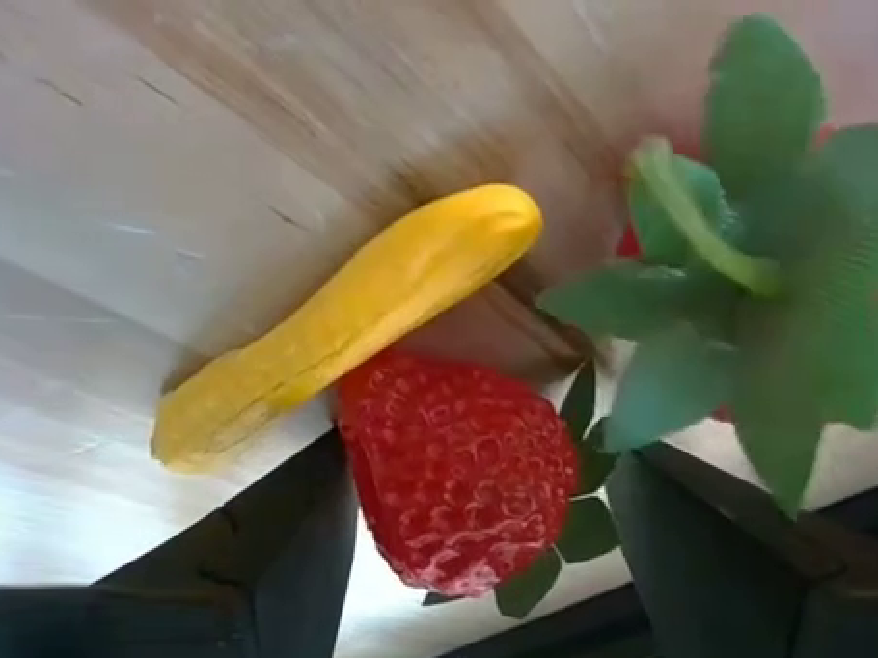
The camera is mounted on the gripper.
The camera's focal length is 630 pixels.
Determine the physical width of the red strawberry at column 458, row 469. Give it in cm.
Roughly 3.1 centimetres
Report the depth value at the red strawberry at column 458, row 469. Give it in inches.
Roughly 3.3 inches
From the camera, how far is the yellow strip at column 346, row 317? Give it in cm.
Roughly 7.8 centimetres
